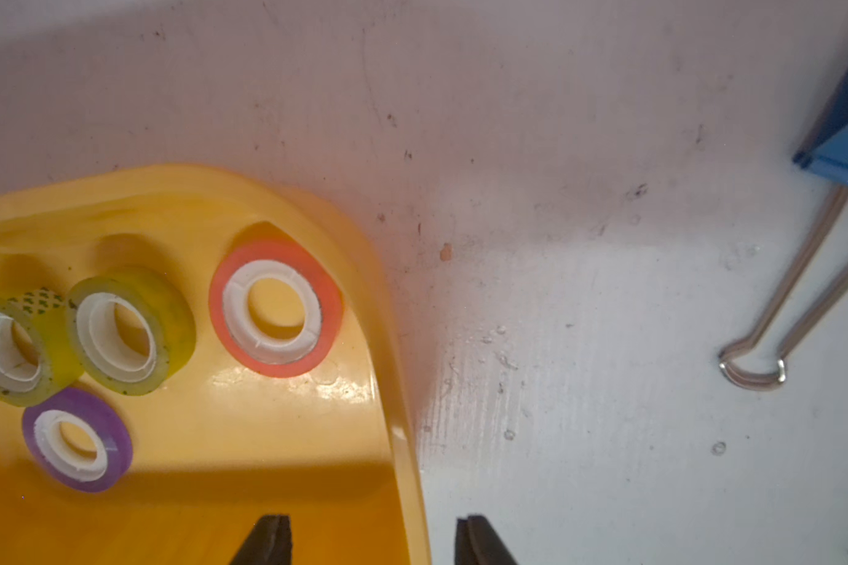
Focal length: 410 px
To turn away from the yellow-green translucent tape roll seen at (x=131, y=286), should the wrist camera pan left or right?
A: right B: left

A

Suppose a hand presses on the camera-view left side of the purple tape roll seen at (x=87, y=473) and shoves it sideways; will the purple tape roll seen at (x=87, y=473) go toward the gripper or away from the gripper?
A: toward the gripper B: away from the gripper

A

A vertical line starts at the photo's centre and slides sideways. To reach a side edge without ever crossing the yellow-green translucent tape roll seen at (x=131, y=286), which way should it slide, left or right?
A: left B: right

B

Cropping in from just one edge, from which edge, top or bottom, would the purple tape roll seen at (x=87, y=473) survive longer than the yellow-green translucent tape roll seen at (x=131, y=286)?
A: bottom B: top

B

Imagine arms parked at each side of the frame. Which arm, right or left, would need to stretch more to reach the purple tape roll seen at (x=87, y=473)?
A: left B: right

B

